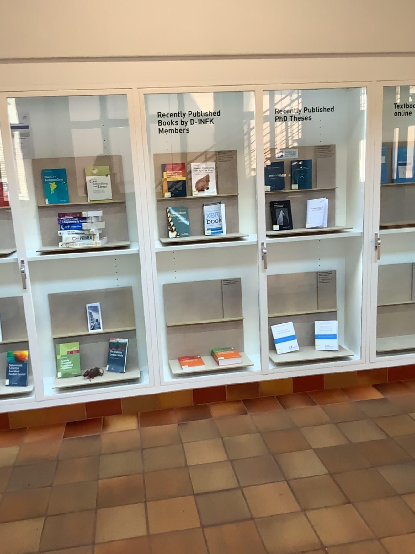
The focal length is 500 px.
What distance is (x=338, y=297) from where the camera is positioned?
3992 millimetres

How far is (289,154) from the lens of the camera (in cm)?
374

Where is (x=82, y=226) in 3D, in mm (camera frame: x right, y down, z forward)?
(-882, -353, 3522)

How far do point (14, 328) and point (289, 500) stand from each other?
7.29 feet

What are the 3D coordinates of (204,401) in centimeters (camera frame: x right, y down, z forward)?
(-2, 89, 358)

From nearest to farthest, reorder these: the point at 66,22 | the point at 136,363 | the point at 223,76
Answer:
the point at 66,22, the point at 223,76, the point at 136,363

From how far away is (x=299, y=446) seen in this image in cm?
298

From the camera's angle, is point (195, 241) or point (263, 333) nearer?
point (195, 241)

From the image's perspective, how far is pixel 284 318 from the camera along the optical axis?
3.94 meters

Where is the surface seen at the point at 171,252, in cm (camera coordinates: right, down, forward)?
(-27, -18, 373)

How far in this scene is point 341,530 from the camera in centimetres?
227

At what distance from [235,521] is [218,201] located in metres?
2.16

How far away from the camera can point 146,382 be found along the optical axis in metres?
3.57

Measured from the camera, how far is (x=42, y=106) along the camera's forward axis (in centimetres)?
339

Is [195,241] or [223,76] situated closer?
[223,76]

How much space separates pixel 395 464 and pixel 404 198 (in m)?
2.11

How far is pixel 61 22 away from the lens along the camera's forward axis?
2.93 metres

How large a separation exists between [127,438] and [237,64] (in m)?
2.46

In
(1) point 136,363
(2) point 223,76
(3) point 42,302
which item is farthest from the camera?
(1) point 136,363

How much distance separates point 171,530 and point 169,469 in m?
0.50

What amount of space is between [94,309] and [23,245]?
67 centimetres

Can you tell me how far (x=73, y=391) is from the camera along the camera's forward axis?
3.47 metres

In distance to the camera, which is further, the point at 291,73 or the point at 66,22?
the point at 291,73
